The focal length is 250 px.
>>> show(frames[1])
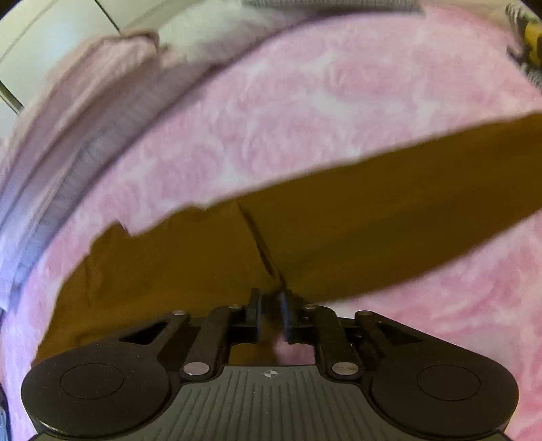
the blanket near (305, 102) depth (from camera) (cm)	28.9
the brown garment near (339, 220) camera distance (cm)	20.1
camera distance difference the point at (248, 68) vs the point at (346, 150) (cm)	16.4
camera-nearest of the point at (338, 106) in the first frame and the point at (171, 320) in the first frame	point at (171, 320) in the first frame
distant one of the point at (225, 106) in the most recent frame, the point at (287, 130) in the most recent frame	point at (225, 106) in the most recent frame
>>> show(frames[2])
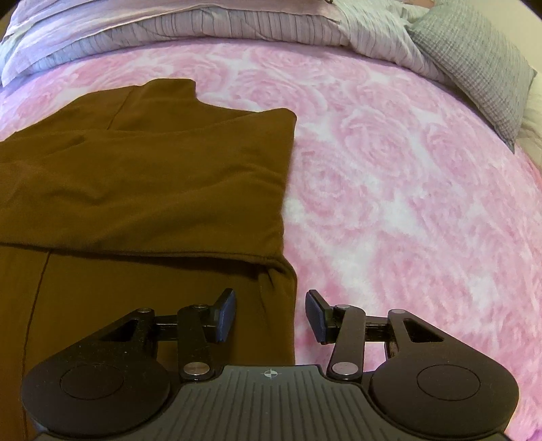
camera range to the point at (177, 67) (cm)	31.7
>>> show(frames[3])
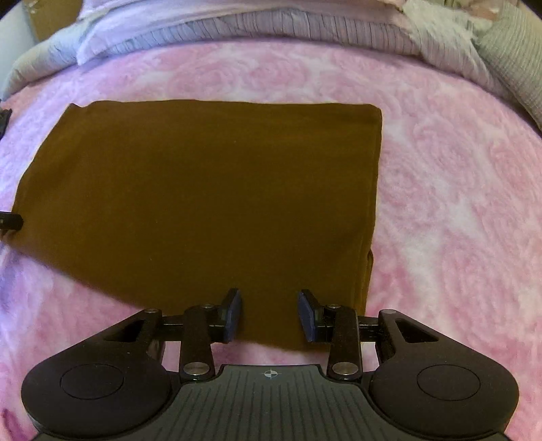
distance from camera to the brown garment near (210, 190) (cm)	20.4
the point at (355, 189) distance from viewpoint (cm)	19.8
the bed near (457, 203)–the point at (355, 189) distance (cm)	13.0
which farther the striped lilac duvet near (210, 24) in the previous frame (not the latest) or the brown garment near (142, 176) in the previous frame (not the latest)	striped lilac duvet
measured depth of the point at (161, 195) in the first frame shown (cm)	31.9
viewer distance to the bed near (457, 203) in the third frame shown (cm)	21.1
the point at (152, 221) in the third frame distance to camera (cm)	19.5
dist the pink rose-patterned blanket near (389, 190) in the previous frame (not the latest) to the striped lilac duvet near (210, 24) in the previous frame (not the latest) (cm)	42.7
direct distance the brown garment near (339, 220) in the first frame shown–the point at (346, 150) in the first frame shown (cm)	8.1
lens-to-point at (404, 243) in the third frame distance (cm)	19.2
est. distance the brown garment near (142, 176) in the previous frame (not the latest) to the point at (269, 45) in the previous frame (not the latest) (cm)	38.1
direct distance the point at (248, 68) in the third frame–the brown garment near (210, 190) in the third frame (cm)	26.9
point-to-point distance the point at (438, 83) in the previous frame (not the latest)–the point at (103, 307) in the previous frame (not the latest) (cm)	76.5
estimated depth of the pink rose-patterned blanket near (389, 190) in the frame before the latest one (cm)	24.0
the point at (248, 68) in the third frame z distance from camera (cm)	34.1
